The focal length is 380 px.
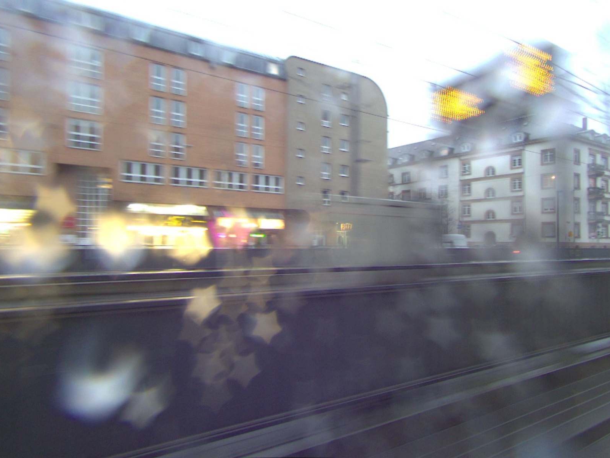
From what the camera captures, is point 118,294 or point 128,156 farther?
point 128,156

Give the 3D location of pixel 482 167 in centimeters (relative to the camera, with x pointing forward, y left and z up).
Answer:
(5836, -2712, 896)

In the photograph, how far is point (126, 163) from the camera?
33299 mm

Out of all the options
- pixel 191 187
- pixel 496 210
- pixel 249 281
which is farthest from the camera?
pixel 496 210

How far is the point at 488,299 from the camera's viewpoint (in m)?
3.23

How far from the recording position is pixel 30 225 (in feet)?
96.2

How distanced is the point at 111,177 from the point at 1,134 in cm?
822

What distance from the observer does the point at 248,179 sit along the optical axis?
36.2 m

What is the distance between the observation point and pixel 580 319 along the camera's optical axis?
4142mm

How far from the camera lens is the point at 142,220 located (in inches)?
1031

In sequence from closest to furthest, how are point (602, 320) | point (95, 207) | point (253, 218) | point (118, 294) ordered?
point (602, 320)
point (118, 294)
point (95, 207)
point (253, 218)

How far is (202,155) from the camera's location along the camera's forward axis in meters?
33.9

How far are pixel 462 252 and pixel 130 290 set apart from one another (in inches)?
354

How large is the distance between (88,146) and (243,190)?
43.8 feet

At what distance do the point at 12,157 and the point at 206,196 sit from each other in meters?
15.1

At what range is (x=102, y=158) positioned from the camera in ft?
97.2

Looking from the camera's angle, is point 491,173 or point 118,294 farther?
point 491,173

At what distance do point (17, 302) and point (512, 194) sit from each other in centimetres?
5936

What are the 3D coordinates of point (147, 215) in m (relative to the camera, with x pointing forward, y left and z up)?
(25.63, 10.94, 0.87)

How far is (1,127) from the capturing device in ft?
91.9

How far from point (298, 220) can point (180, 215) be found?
505 inches

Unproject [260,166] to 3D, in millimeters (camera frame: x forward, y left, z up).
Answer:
(36971, 4446, 5892)

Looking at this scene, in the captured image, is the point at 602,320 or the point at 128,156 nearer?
the point at 602,320
